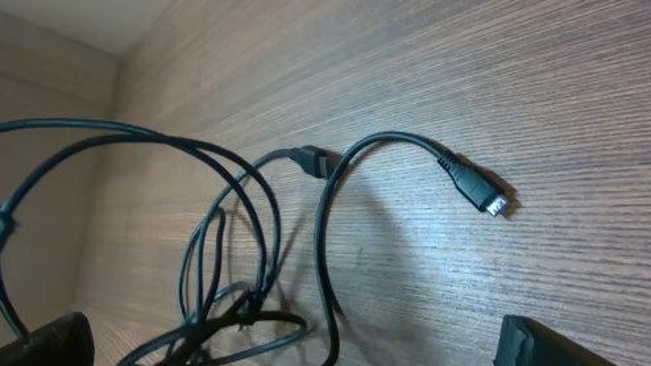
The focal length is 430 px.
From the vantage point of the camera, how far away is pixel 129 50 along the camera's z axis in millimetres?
810

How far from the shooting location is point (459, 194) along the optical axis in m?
0.23

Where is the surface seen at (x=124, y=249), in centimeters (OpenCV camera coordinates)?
(-29.1, 9.6, 60.2)

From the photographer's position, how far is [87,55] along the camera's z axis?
81.4 centimetres

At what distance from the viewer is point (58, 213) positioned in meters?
0.77

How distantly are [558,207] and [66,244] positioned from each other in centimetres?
83.4

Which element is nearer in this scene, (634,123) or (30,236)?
(634,123)

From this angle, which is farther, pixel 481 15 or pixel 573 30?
pixel 481 15

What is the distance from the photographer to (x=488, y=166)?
0.728 feet

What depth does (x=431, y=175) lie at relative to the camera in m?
0.24

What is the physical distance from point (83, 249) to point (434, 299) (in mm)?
758

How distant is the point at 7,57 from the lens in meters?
0.73

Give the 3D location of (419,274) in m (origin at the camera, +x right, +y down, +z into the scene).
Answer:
(0.051, 0.050, 0.238)

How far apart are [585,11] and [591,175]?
7.8 centimetres

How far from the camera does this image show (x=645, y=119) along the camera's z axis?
17.7 cm

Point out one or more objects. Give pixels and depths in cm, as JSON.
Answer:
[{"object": "silver-tipped plug", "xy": [486, 200], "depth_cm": 21.1}]

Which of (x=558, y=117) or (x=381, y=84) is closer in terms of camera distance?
(x=558, y=117)

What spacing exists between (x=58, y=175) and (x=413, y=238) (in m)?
0.77
